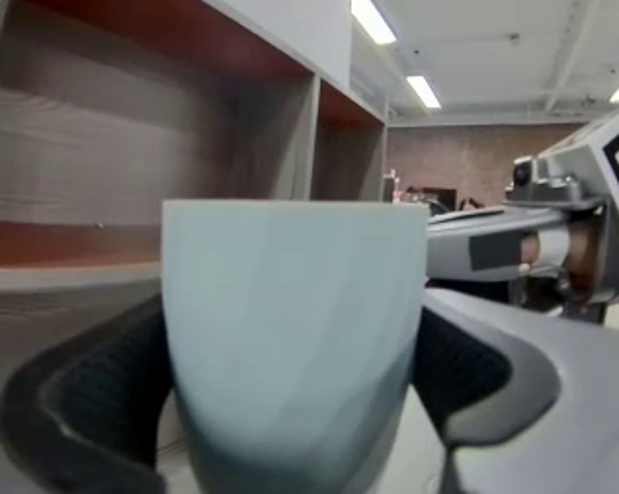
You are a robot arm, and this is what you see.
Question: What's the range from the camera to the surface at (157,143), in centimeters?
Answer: 29.4 centimeters.

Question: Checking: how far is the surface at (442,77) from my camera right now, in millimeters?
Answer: 3473 millimeters.

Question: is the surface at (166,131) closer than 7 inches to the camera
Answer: No.

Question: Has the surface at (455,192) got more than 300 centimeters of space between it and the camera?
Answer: Yes.

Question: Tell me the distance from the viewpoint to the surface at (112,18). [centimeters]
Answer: 18.0 centimeters.

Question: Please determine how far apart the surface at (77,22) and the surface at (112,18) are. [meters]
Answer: 0.042 meters.

